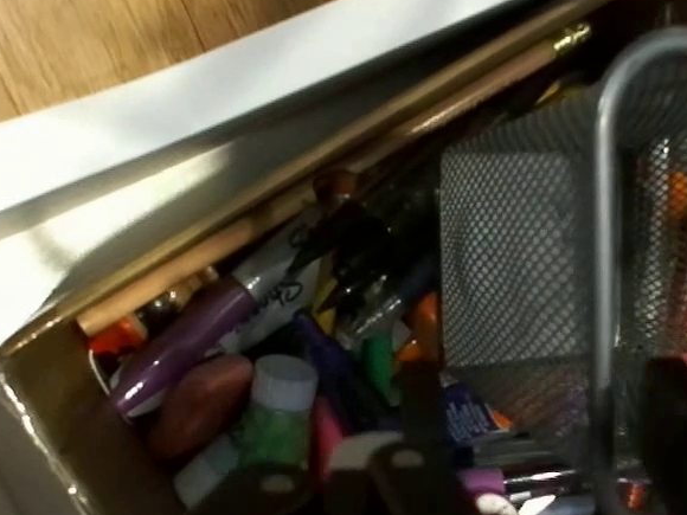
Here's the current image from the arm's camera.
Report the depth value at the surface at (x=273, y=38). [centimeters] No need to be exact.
20 centimeters from the camera.

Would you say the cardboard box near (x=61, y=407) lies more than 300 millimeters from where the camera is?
no

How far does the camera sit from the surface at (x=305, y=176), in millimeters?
Looks like 253 millimeters.

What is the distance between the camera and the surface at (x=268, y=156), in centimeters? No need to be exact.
About 31 centimeters from the camera.

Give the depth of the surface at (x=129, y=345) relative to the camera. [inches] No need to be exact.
That's 10 inches.

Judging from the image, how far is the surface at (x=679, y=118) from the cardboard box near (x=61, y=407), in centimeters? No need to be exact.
Around 19 centimeters.

